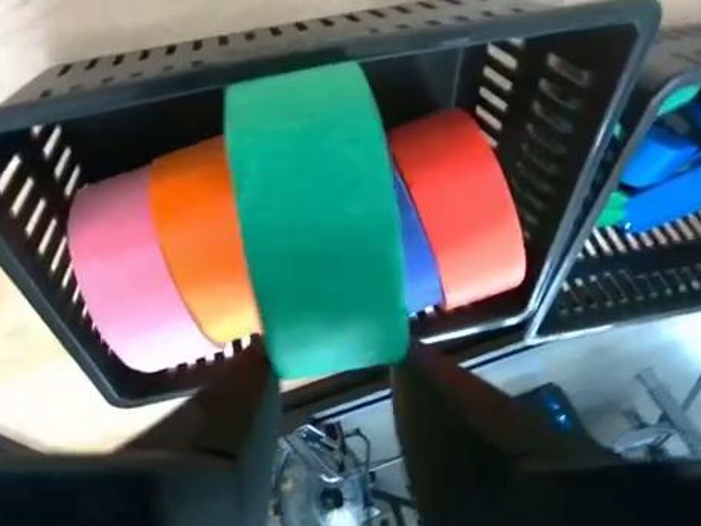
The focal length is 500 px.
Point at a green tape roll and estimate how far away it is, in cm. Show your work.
Location: (304, 130)
Edge pixels: (243, 234), (396, 207)
Apparent span = sqrt((396 - 243)**2 + (234 - 207)**2) = 155 px
Real span ~ 2.5 cm
Depth = focal length * real span / apparent span = 500 * 2.5 / 155 = 8.1 cm
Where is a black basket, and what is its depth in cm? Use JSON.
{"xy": [531, 63], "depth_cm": 13.4}
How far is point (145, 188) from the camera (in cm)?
12.4
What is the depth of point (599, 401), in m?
2.752
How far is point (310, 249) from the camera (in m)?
0.081
